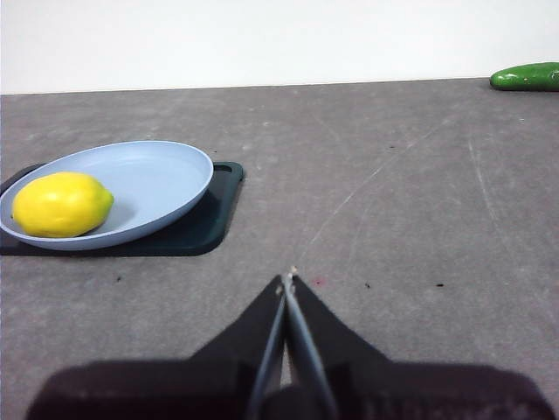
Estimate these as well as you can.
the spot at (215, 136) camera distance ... 559 mm
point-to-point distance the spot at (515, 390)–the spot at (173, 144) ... 448 mm
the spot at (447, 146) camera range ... 487 mm
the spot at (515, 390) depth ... 53 mm
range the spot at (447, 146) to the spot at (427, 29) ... 311 mm
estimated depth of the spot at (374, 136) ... 525 mm
